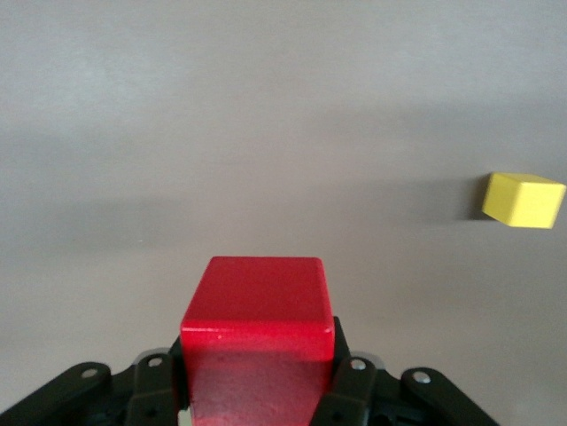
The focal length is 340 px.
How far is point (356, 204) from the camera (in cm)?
40.7
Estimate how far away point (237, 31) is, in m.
0.34
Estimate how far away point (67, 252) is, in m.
0.41
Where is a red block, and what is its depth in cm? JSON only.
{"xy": [259, 327], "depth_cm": 11.1}
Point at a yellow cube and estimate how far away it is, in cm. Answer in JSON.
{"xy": [520, 200], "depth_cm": 35.4}
